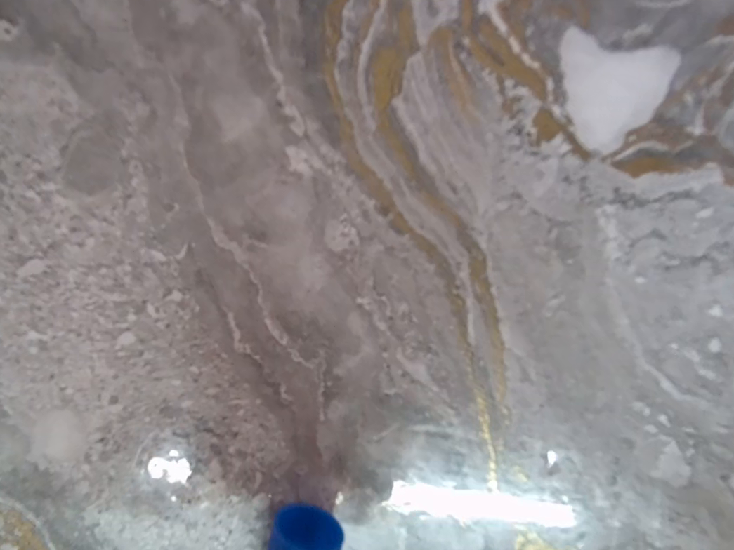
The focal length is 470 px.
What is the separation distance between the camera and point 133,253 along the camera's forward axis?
0.287ft

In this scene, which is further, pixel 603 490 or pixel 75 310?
pixel 603 490

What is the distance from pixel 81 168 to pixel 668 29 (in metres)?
0.107

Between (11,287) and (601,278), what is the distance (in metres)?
0.118

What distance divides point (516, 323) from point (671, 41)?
0.052 metres

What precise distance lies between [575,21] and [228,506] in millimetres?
111

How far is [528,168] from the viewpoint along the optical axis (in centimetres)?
9.7

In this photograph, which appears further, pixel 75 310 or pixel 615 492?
pixel 615 492

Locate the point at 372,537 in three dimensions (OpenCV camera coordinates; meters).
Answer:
(0.001, 0.057, 0.106)

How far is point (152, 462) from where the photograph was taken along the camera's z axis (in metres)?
0.095

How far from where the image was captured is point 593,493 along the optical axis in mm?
112

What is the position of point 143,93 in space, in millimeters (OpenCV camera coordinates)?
(-41, -31, 83)

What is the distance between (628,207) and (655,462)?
0.053 metres

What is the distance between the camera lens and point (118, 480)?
0.311 feet

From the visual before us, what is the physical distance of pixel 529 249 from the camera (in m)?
0.099

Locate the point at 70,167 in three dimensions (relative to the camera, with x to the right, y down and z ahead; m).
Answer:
(-0.056, -0.019, 0.083)

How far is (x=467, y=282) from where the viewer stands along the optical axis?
0.099 m

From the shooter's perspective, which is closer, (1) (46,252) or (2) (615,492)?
(1) (46,252)

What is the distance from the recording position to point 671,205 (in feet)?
0.335

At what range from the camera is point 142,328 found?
0.296 ft

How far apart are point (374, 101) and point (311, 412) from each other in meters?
0.059
